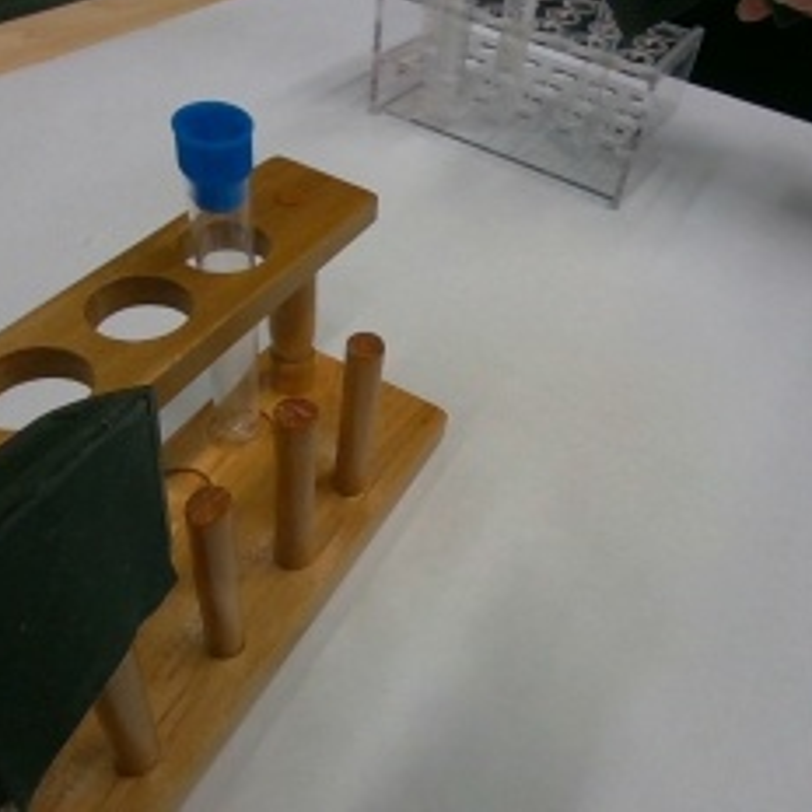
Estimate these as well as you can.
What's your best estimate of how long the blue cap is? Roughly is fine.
22mm
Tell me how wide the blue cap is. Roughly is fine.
14mm
